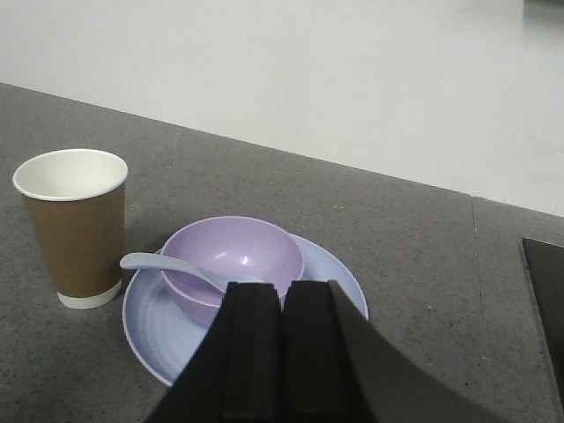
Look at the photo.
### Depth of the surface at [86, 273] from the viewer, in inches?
Depth: 15.2 in.

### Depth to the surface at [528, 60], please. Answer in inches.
It's 23.3 in away.

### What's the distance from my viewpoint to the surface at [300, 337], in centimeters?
9.4 cm, roughly.

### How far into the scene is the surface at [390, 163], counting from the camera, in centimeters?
71.3 cm or so.

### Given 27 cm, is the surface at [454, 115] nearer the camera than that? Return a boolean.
False

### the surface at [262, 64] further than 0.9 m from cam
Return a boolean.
False

